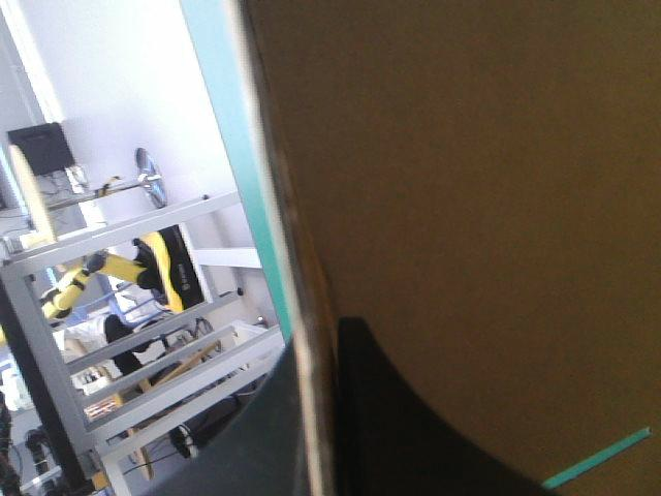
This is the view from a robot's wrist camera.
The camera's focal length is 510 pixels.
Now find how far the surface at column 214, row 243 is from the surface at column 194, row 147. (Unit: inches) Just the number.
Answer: 19.7
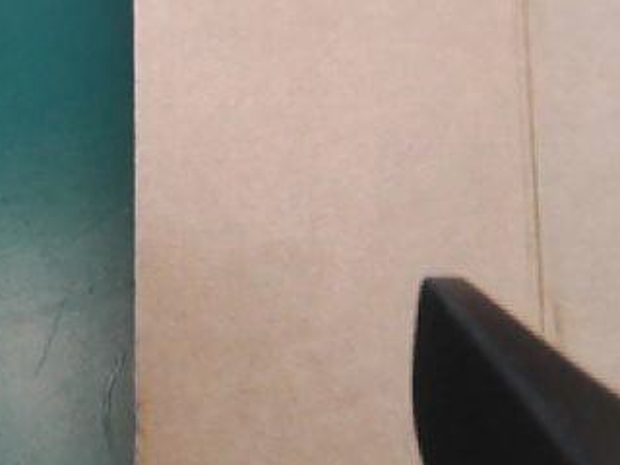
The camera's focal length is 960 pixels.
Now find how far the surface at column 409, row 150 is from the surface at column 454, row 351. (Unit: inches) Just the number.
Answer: 6.2
